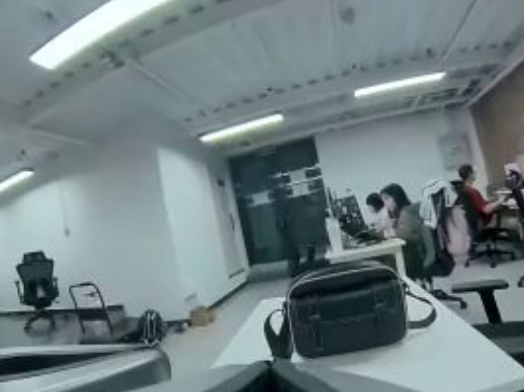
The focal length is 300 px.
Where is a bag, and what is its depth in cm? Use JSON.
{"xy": [349, 308], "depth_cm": 58.0}
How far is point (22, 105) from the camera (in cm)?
256.7
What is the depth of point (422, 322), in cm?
63.1
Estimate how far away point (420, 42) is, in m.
3.08
